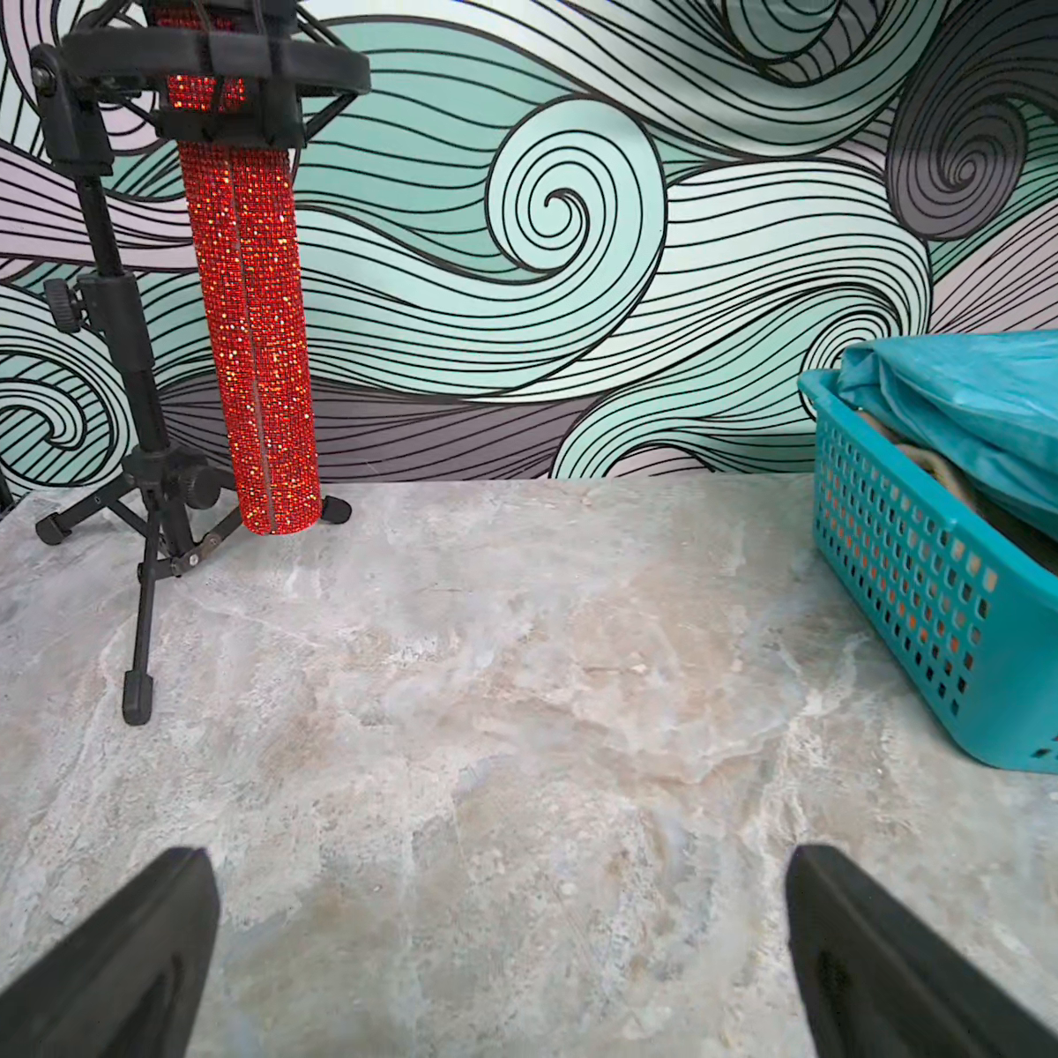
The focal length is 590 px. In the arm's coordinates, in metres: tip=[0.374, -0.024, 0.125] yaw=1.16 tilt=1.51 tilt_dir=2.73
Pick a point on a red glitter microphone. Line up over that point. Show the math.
Red glitter microphone: at (252, 348)
Going straight down, the gripper lands: below the image
Offset right in the image ≈ -0.110 m
Offset up in the image ≈ 0.206 m
Image right, in the arm's axes = (cos(yaw), sin(yaw)) = (cos(1.16), sin(1.16)) = (0.399, 0.917)
Image up, in the arm's axes = (-sin(yaw), cos(yaw)) = (-0.917, 0.399)
Move = offset right * image right + offset up * image up = -0.110 * (0.399, 0.917) + 0.206 * (-0.917, 0.399) = (-0.233, -0.019) m
Target = tip + move = (0.374, -0.024) + (-0.233, -0.019) = (0.141, -0.043) m
Length of the move = sqrt((-0.233)^2 + (-0.019)^2) = 0.234 m
Already lined up (within 0.02 m)? 0.234 >= 0.02, so no
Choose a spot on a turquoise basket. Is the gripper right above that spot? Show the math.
Turquoise basket: at (946, 604)
Going straight down, the gripper lands: below the image
Offset right in the image ≈ 0.206 m
Offset up in the image ≈ 0.163 m
Image right, in the arm's axes = (cos(yaw), sin(yaw)) = (cos(1.16), sin(1.16)) = (0.399, 0.917)
Image up, in the arm's axes = (-sin(yaw), cos(yaw)) = (-0.917, 0.399)
Move = offset right * image right + offset up * image up = 0.206 * (0.399, 0.917) + 0.163 * (-0.917, 0.399) = (-0.067, 0.254) m
Target = tip + move = (0.374, -0.024) + (-0.067, 0.254) = (0.307, 0.230) m
Length of the move = sqrt((-0.067)^2 + 0.254^2) = 0.263 m
Lined up (within 0.02 m)? 0.263 >= 0.02, so no
